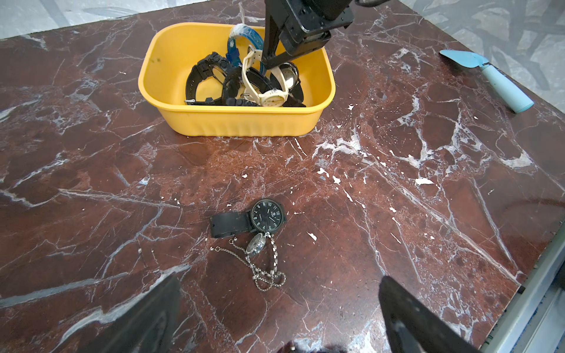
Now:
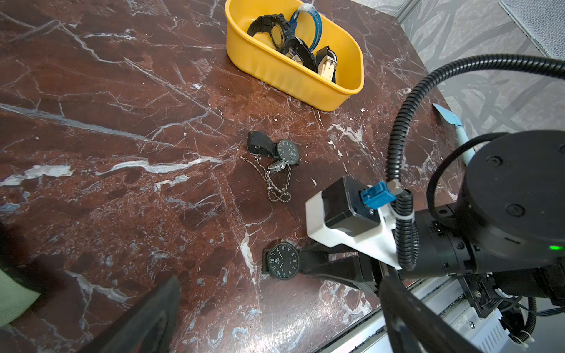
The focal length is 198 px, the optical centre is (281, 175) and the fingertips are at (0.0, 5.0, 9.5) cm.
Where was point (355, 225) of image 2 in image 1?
out of view
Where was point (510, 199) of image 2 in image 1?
out of view
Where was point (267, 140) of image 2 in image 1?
[234, 218]
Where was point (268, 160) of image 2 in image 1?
[248, 236]
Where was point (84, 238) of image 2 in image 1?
out of view
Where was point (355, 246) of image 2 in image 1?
out of view
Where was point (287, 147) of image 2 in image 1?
[266, 209]
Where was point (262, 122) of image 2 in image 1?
[228, 187]
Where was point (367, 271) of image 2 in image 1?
out of view
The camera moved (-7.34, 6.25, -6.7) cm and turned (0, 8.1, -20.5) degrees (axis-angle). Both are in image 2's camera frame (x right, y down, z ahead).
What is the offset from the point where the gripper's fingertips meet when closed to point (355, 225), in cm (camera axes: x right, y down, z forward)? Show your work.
In image 1: out of view, so can't triangulate
Depth ≈ 13.6 cm
Right of the camera ≈ 5.1 cm
Down from the camera ≈ 3.2 cm
Offset = (right, down, depth) − fingertips = (5.1, 3.2, 13.6) − (0.0, 5.0, 9.5) = (5.1, -1.8, 4.1) cm
Between the fingers? no
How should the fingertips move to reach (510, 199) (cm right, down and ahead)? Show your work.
In image 1: out of view, so can't triangulate
Depth ≈ 10.3 cm
Right of the camera = (x − centre x) × depth ÷ focal length = (510 − 281) × 10.3 ÷ 198 = 11.9 cm
Down from the camera = (y − centre y) × depth ÷ focal length = (199 − 175) × 10.3 ÷ 198 = 1.2 cm
Offset = (right, down, depth) − fingertips = (11.9, 1.2, 10.3) − (0.0, 5.0, 9.5) = (11.9, -3.8, 0.8) cm
Between the fingers? no
